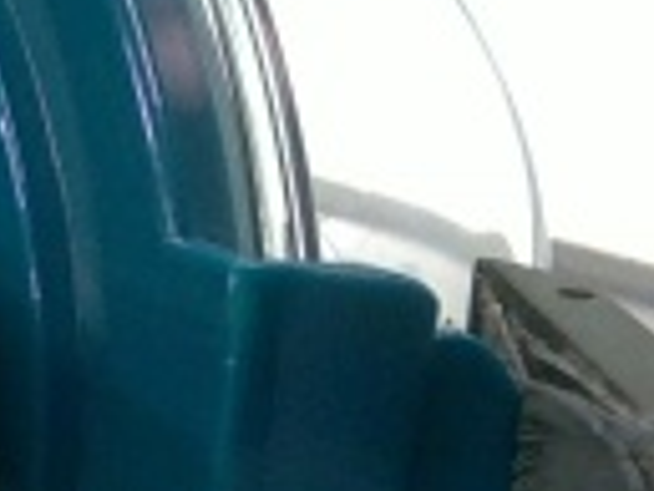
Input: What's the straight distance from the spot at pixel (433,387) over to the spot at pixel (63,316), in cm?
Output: 2.9 cm
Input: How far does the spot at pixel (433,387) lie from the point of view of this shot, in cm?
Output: 8.1 cm
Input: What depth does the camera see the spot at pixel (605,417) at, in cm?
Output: 7.7 cm
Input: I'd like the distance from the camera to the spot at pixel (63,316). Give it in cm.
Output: 8.5 cm
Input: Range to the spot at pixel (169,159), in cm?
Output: 7.6 cm
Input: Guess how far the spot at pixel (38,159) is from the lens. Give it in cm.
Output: 8.7 cm
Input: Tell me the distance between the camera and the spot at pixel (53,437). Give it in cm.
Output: 8.5 cm
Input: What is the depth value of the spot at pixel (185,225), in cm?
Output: 7.5 cm
